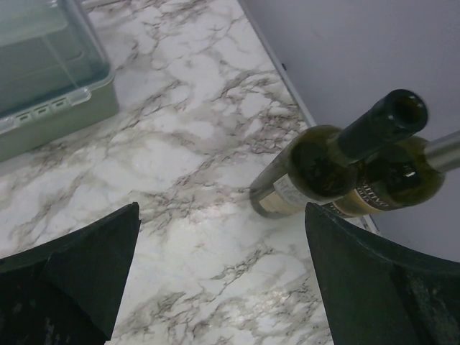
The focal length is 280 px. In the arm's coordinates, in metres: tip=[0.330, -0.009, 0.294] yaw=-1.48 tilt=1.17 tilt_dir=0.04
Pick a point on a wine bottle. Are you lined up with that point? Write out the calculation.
Wine bottle: at (313, 170)
Going straight down, the gripper lands at: (206, 244)
Error right in the picture ≈ 0.088 m
Error up in the picture ≈ 0.051 m
Picture right, in the arm's axes = (cos(yaw), sin(yaw)) = (cos(-1.48), sin(-1.48)) = (0.091, -0.996)
Picture up, in the arm's axes = (-sin(yaw), cos(yaw)) = (0.996, 0.091)
Move = error right · picture right + error up · picture up = 0.088 · (0.091, -0.996) + 0.051 · (0.996, 0.091) = (0.059, -0.083) m
New position = tip + move = (0.330, -0.009) + (0.059, -0.083) = (0.389, -0.092) m
Length of the move = √(0.059² + (-0.083)²) = 0.102 m
Lined up (within 0.02 m)? 0.102 ≥ 0.02, so no
